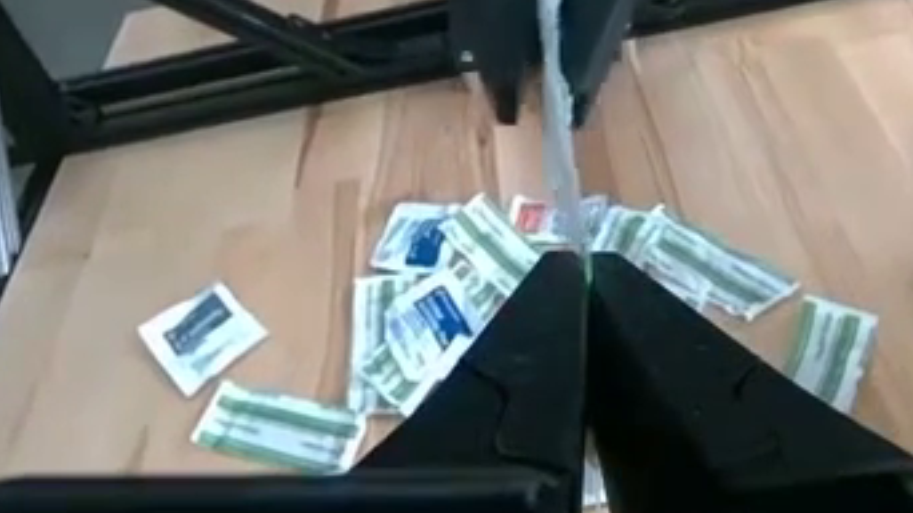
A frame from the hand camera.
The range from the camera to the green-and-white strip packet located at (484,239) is 47.9 centimeters.
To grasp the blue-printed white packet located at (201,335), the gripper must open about 5.0 centimeters.
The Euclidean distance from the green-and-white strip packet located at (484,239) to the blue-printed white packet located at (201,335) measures 16.3 centimeters.
